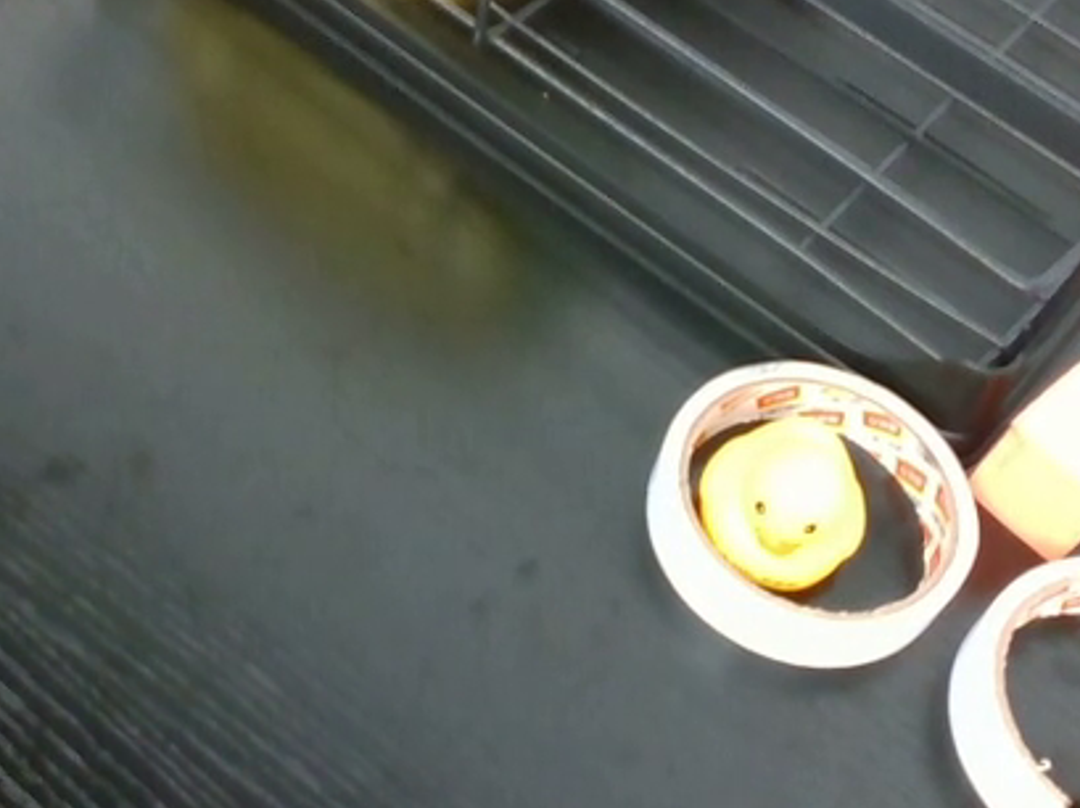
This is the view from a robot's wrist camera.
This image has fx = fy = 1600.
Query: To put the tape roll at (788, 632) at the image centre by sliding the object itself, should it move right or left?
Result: left
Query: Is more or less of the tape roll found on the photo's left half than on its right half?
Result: less
